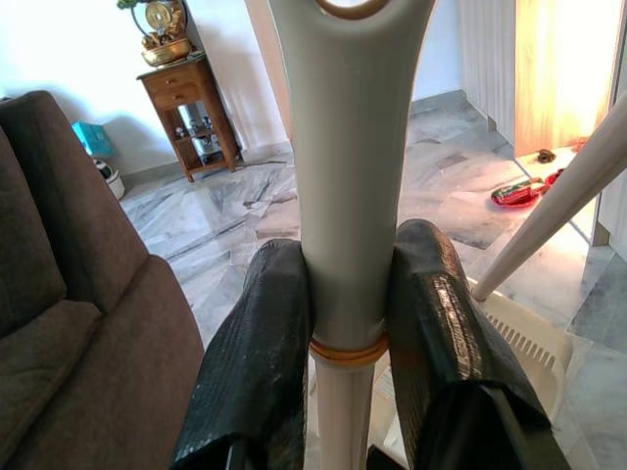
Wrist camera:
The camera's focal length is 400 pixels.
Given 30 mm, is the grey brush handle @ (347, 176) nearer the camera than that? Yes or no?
no
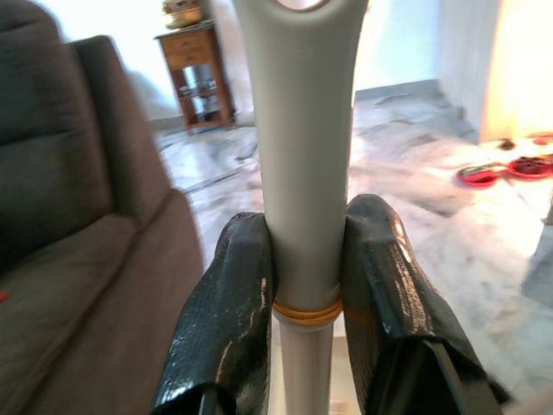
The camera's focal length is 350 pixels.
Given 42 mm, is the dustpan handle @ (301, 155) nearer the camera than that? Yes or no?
no
